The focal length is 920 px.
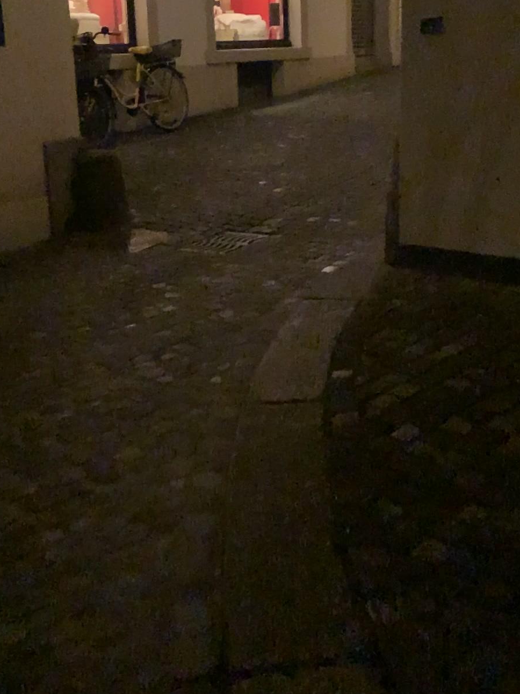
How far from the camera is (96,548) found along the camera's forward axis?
8.23 feet

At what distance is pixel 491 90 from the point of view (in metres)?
4.09

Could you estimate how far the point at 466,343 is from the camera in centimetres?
353

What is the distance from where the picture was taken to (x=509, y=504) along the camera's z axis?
238 cm

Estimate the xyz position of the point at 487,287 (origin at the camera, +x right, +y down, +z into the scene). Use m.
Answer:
(1.03, -0.27, 4.20)

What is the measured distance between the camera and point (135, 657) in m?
2.11

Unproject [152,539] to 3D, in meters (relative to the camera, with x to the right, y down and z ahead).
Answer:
(-0.29, 0.51, 2.54)

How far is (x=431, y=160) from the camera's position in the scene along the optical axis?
14.4 feet

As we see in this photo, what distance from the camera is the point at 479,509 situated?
2.37 metres

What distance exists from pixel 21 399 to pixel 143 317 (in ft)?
3.23

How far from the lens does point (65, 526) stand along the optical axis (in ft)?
8.58

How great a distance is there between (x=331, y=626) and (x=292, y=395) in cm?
127

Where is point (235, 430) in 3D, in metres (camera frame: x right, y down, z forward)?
(-0.08, 0.27, 3.08)

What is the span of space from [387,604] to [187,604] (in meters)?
0.50

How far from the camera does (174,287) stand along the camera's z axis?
15.7 ft
